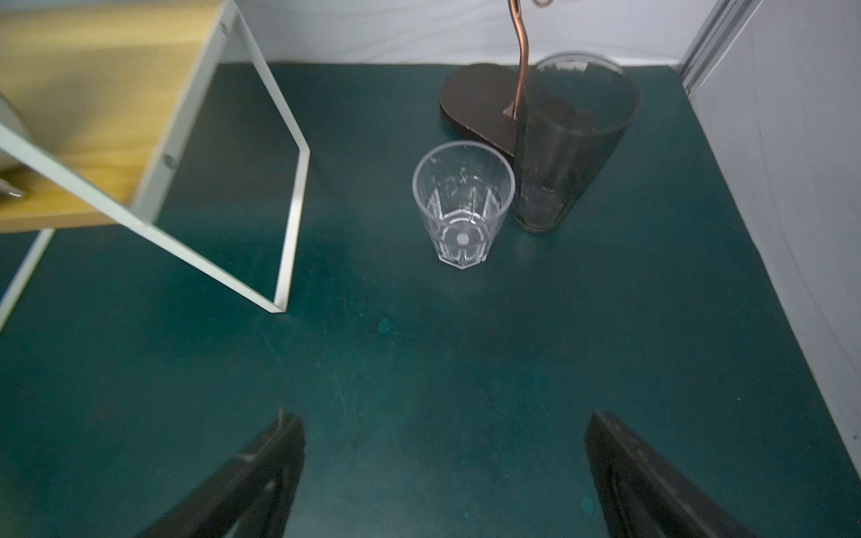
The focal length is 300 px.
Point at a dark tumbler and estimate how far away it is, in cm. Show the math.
Position in the image: (563, 167)
Edge pixels: (520, 114), (602, 166)
Span in the image = sqrt((602 - 520)**2 + (166 - 114)**2) = 97 px
Actual span ~ 7.8 cm
Distance = focal length * actual span / span in the image = 300 * 7.8 / 97 = 24.1 cm
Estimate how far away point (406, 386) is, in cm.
27.4
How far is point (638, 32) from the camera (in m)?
0.432
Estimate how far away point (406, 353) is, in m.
0.288
